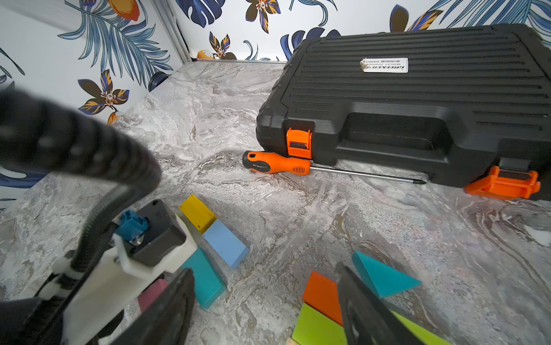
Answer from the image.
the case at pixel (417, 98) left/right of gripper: right
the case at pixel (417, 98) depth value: 245 mm
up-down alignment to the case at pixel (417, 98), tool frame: up 53 mm
